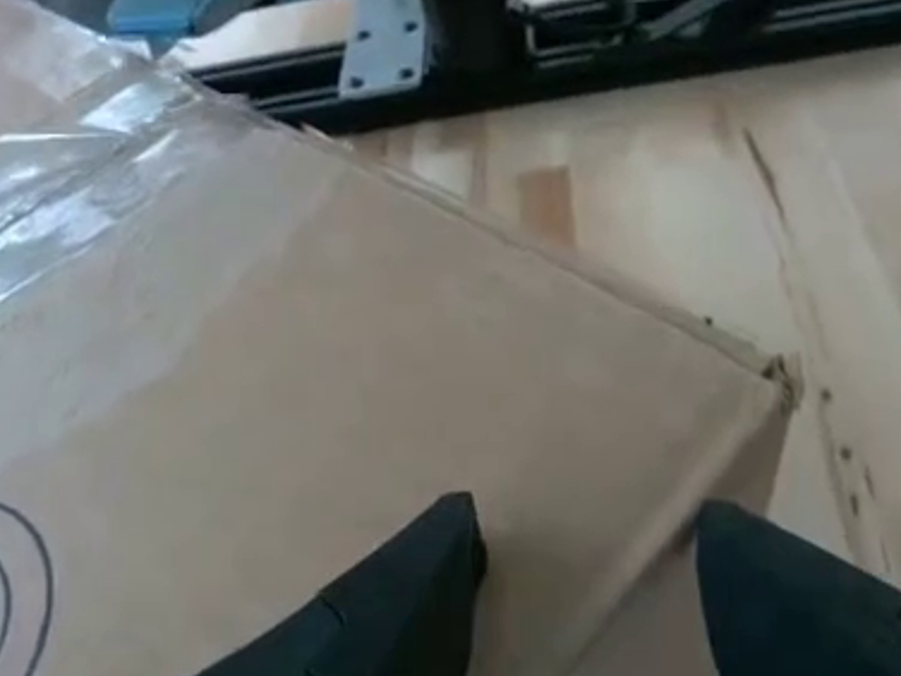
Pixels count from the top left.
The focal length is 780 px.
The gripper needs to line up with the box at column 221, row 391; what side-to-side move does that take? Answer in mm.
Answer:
left: 62 mm
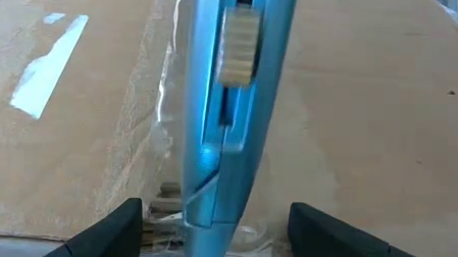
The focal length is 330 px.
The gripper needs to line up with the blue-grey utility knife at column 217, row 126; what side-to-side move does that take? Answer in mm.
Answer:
left: 4 mm
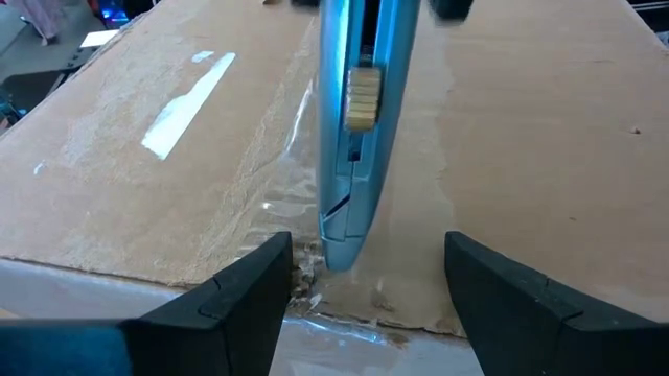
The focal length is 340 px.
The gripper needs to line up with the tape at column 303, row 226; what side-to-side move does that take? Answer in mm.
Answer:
left: 22 mm
